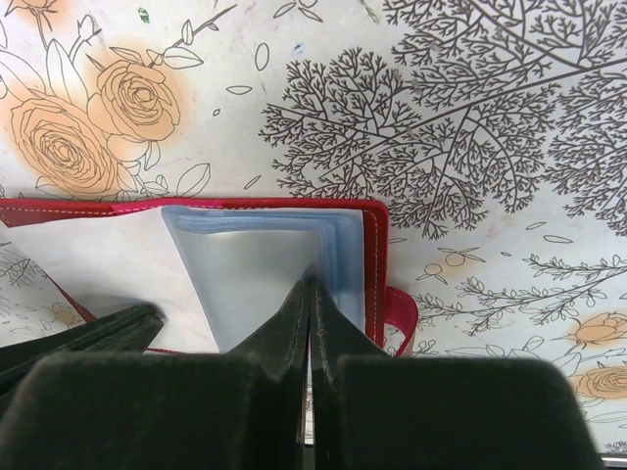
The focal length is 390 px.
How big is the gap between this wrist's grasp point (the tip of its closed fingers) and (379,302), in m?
0.029

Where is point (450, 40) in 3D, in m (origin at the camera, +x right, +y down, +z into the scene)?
(0.034, -0.049, 0.095)

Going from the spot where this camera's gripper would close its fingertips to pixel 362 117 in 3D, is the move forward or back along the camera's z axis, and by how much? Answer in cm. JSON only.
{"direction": "back", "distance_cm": 3.8}

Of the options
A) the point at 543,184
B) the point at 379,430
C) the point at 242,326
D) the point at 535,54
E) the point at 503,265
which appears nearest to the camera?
the point at 379,430

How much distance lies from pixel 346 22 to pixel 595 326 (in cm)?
14.5

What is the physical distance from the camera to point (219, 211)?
0.460 feet

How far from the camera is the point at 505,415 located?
30mm

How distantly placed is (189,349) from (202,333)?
2.0 cm

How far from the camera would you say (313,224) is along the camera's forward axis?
0.136 metres

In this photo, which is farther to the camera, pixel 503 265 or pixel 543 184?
pixel 503 265

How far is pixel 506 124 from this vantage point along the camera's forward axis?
10.5cm

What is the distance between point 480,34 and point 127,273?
160 mm

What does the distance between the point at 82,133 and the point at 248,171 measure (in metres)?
0.060

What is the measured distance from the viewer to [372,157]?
0.390 feet

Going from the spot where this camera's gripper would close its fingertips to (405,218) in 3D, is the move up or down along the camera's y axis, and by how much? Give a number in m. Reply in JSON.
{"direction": "up", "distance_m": 0.027}

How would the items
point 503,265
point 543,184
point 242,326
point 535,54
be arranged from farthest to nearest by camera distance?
point 242,326 > point 503,265 > point 543,184 > point 535,54

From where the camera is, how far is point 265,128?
0.391 ft

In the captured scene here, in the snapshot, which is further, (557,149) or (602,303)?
(602,303)

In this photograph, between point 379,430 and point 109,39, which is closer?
point 379,430

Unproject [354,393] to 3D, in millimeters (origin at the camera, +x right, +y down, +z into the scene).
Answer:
(3, 13, 32)

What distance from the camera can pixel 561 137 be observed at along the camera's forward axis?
105 millimetres

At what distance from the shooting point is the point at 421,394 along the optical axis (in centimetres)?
3.2

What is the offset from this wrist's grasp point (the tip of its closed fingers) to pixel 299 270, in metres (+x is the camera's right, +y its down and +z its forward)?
(-0.004, -0.007, 0.002)

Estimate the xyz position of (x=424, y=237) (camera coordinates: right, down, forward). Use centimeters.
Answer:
(3.9, -0.1, 13.5)

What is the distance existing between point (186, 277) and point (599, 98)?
0.516ft

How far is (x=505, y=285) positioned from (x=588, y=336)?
4.5 cm

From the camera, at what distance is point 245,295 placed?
168mm
